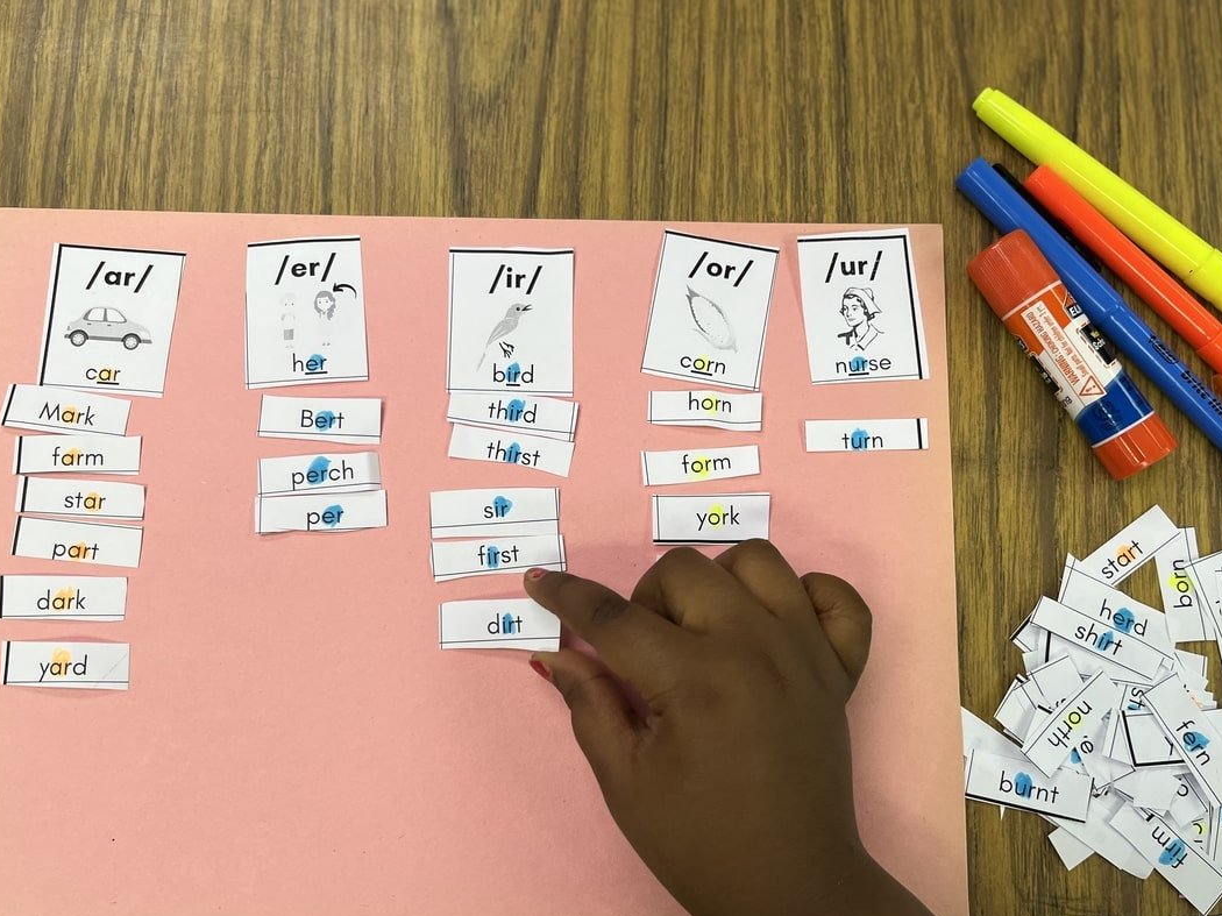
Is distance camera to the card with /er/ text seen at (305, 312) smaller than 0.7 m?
Yes.

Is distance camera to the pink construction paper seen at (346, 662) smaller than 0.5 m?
Yes.

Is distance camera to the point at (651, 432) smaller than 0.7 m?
Yes.

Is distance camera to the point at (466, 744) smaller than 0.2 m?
No.

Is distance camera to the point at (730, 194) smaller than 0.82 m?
Yes.

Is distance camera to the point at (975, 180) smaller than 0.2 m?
No.

